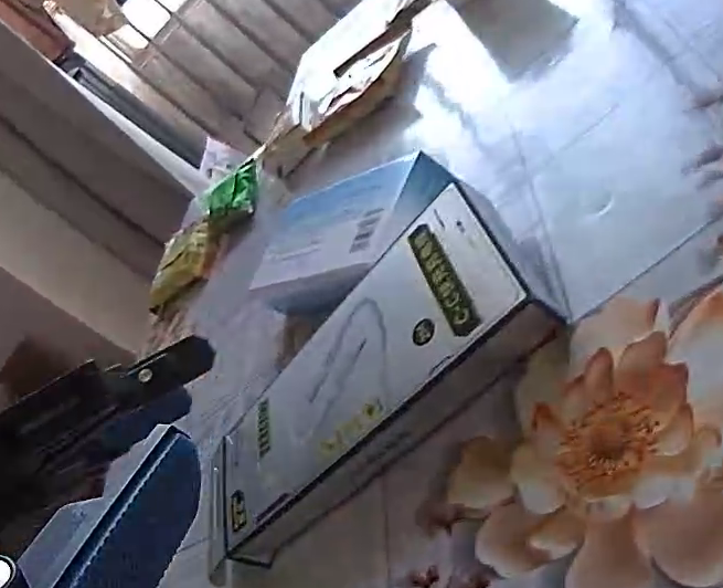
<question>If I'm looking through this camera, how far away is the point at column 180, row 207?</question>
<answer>1.45 m</answer>
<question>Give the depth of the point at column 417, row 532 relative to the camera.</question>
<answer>0.24 m</answer>
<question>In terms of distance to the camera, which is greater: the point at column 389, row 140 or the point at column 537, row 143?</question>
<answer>the point at column 389, row 140</answer>
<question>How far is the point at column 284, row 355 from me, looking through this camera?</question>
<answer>0.39 m</answer>
